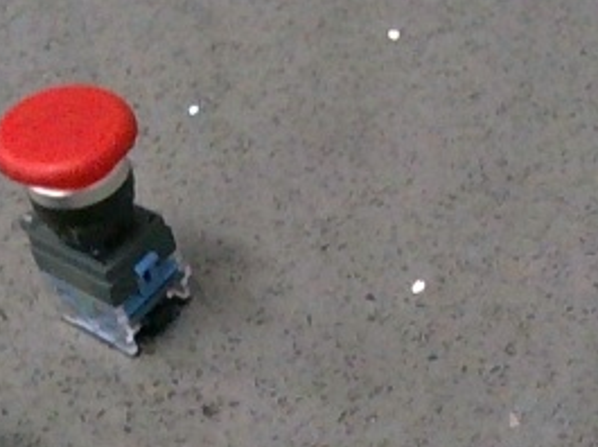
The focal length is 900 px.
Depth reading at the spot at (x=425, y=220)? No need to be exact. Estimated at 312 mm.
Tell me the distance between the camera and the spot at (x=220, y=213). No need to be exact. I'd estimate 323 mm.
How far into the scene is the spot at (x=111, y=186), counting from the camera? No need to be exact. 244 mm.
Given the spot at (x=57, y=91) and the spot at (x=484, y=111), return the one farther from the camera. That would be the spot at (x=484, y=111).
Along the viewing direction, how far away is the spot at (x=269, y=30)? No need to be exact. It's roughly 401 mm from the lens.
